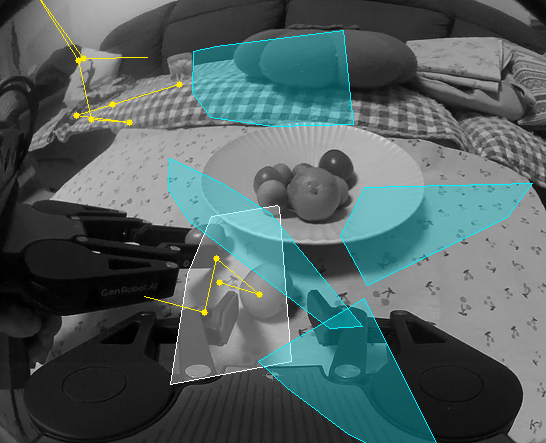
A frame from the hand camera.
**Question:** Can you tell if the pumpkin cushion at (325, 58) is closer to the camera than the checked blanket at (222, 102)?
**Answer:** Yes.

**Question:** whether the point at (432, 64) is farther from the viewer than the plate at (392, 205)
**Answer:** Yes.

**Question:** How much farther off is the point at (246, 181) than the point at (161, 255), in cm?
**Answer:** 11.0

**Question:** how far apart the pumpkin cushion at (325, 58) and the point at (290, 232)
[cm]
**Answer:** 30.4

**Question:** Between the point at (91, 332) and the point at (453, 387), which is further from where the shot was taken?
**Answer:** point at (91, 332)

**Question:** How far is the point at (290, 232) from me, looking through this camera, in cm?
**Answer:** 17.8

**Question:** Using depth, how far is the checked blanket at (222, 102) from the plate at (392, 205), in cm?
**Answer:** 35.3

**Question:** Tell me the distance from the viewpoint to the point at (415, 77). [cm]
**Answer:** 41.0

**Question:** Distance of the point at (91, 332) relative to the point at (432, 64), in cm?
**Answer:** 71.7

